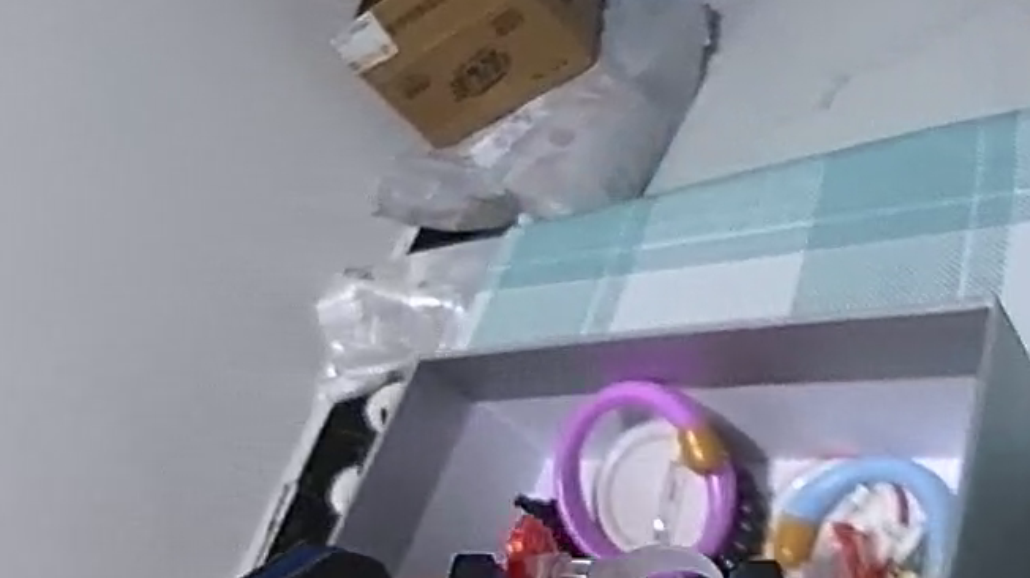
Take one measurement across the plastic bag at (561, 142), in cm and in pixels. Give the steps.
Actual size ≈ 42.1 cm
Opposite edges: (452, 228), (711, 26)
Size in pixels = √((711 - 452)² + (228 - 26)²) = 328 px
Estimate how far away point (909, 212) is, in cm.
29.1
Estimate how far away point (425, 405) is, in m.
0.29
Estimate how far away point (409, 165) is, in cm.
125.6
